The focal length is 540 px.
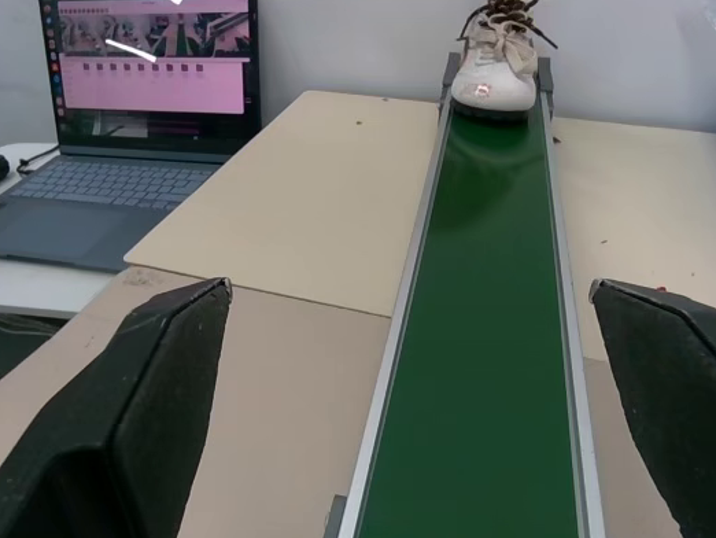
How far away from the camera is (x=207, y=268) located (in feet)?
1.402

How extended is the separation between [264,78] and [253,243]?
361 mm

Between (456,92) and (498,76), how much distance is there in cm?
4.2

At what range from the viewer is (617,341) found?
0.312 feet

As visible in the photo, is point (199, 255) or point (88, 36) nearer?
point (199, 255)

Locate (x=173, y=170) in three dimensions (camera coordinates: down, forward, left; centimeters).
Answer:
(-13.1, 72.6, 24.7)

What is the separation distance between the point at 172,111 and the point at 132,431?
755mm

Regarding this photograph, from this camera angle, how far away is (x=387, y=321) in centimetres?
37.5

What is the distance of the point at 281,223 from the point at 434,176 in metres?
0.148

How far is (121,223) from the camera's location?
2.043ft

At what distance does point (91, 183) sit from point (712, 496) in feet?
2.515

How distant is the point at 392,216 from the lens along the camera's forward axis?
477mm

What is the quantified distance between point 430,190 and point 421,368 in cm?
16.1

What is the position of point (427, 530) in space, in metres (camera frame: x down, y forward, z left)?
(0.093, 0.189, -0.025)

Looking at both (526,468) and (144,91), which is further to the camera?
(144,91)

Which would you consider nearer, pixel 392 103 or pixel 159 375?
pixel 159 375

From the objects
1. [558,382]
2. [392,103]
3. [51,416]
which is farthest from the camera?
[392,103]

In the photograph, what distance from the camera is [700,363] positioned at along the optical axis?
72mm

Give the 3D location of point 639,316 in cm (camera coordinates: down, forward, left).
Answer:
(0.8, 8.7, -4.6)

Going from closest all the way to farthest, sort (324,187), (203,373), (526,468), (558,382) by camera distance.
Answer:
1. (203,373)
2. (526,468)
3. (558,382)
4. (324,187)

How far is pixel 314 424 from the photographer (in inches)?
12.11

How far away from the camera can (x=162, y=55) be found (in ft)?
2.338

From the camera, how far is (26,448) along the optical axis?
6.1cm
